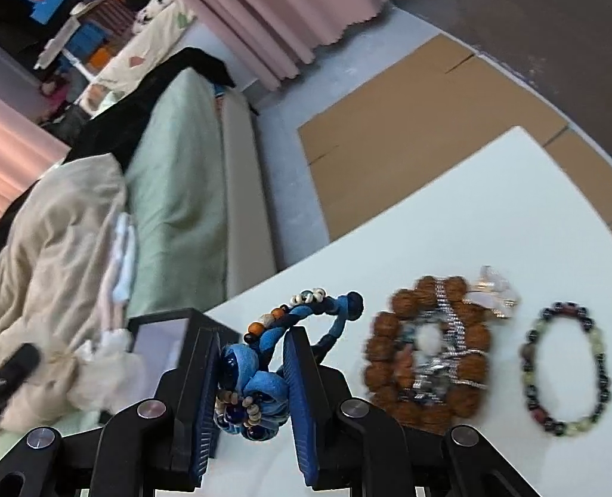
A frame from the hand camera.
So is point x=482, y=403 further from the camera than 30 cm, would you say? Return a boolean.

false

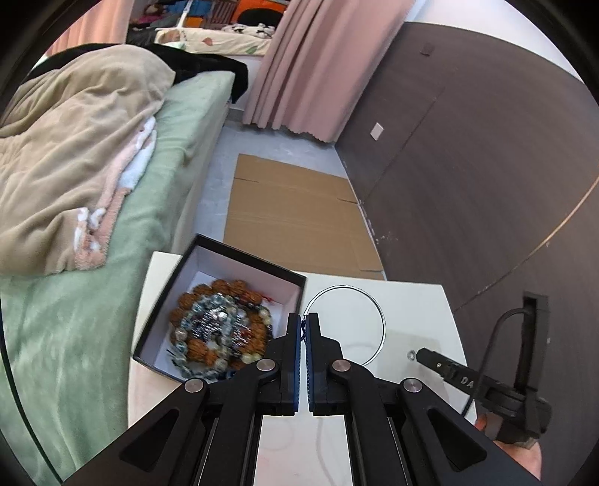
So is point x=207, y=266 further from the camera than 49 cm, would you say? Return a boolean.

false

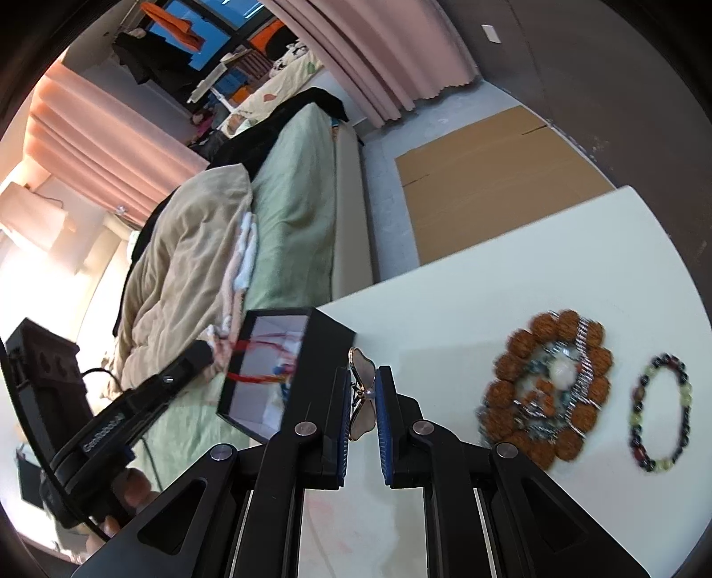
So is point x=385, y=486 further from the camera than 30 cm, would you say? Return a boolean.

false

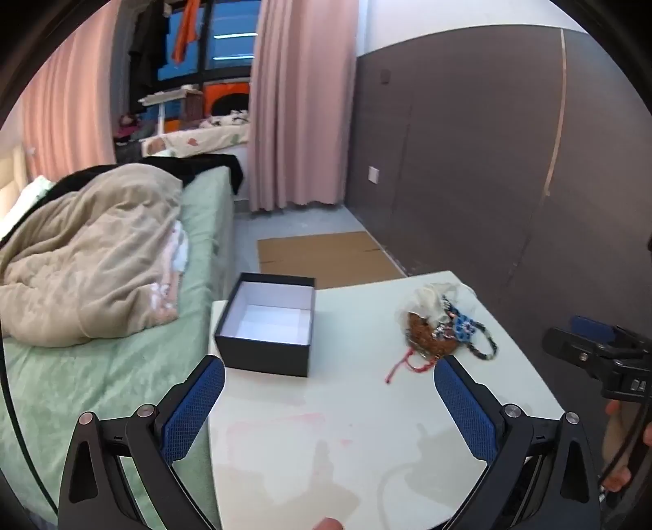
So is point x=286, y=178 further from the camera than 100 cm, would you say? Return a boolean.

true

